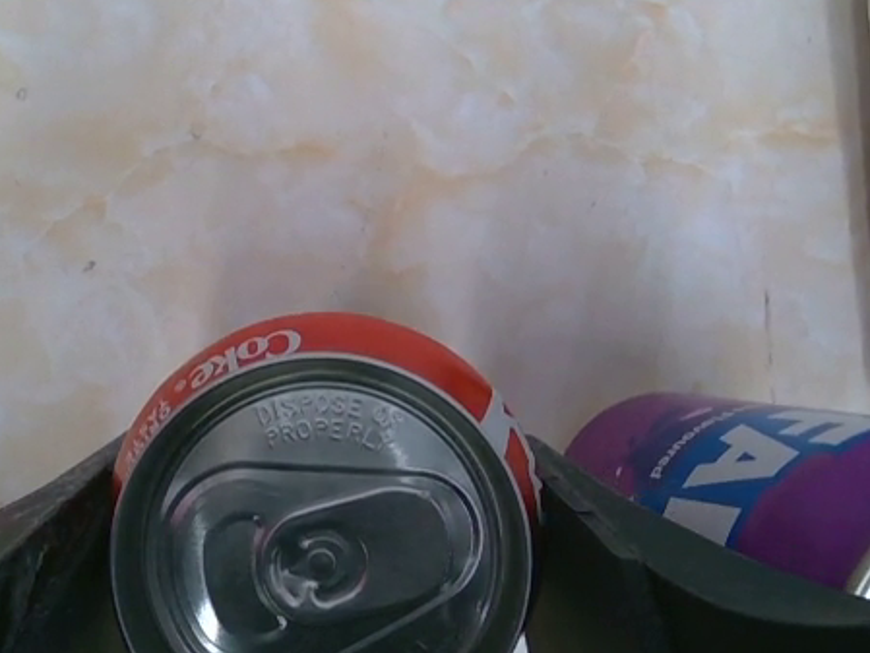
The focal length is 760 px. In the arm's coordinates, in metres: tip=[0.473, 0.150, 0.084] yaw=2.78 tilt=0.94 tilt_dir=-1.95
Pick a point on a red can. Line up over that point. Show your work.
Red can: at (322, 537)
Spot straight below the gripper: (335, 452)
Gap right in the image ~ -0.002 m
Gap up in the image ~ -0.008 m
Image right, in the arm's axes = (cos(yaw), sin(yaw)) = (cos(2.78), sin(2.78)) = (-0.935, 0.354)
Image up, in the arm's axes = (-sin(yaw), cos(yaw)) = (-0.354, -0.935)
Move = gap right * image right + gap up * image up = -0.002 * (-0.935, 0.354) + (-0.008) * (-0.354, -0.935) = (0.005, 0.007) m
Goal = tip + move = (0.473, 0.150) + (0.005, 0.007) = (0.478, 0.157) m
Length of the move = sqrt(0.005**2 + 0.007**2) = 0.009 m
Lined up already (within 0.02 m)? 0.009 < 0.02, so yes
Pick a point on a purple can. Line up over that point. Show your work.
Purple can: at (762, 483)
Spot straight below the gripper: (335, 452)
Gap right in the image ~ 0.069 m
Gap up in the image ~ -0.004 m
Image right, in the arm's axes = (cos(yaw), sin(yaw)) = (cos(2.78), sin(2.78)) = (-0.935, 0.354)
Image up, in the arm's axes = (-sin(yaw), cos(yaw)) = (-0.354, -0.935)
Move = gap right * image right + gap up * image up = 0.069 * (-0.935, 0.354) + (-0.004) * (-0.354, -0.935) = (-0.063, 0.028) m
Goal = tip + move = (0.473, 0.150) + (-0.063, 0.028) = (0.410, 0.178) m
Length of the move = sqrt((-0.063)**2 + 0.028**2) = 0.069 m
Lined up already (within 0.02 m)? 0.069 >= 0.02, so no
